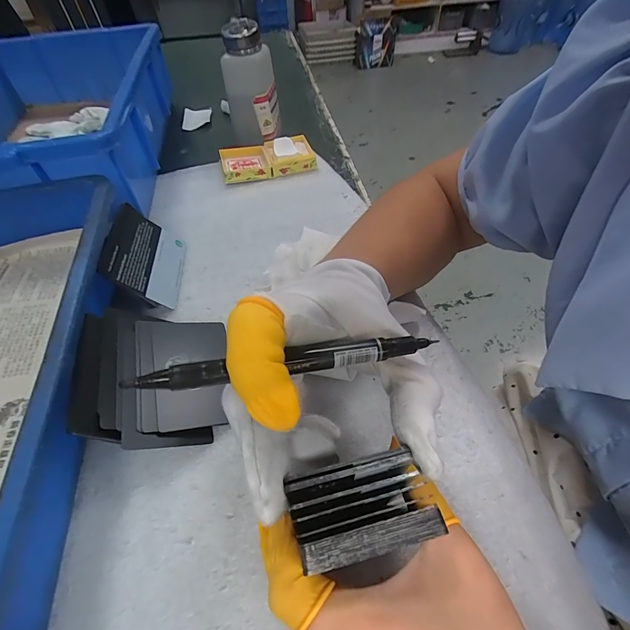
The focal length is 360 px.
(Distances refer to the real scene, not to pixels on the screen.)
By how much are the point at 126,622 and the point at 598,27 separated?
400mm

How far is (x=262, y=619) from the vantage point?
0.178 m

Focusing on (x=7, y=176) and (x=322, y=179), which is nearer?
(x=7, y=176)

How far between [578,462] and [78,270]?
424 mm

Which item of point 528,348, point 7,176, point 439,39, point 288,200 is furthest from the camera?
point 439,39

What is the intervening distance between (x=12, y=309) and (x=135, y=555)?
0.739 feet

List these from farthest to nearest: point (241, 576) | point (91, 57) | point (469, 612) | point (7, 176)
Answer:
point (91, 57), point (7, 176), point (241, 576), point (469, 612)

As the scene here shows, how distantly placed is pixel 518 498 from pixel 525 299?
3.841ft

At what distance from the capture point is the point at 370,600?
13.0cm

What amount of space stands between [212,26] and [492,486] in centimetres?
285.8

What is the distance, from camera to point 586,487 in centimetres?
30.9

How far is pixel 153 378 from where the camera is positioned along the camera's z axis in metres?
0.131

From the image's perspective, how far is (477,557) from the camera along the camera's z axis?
14.5 centimetres

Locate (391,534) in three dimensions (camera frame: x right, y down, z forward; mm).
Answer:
(27, 79, 129)

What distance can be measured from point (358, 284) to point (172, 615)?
193 millimetres

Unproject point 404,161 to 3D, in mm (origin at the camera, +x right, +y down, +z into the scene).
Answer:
(455, -778, 1820)

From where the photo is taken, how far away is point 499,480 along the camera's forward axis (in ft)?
0.704

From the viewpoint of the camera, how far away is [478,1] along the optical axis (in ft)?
6.998

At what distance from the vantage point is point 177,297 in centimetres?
30.7

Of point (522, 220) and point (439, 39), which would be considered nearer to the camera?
point (522, 220)

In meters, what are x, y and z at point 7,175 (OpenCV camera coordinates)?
(-0.252, -0.114, 0.294)

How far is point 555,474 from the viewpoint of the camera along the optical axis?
1.039 feet

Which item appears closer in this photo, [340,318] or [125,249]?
[340,318]
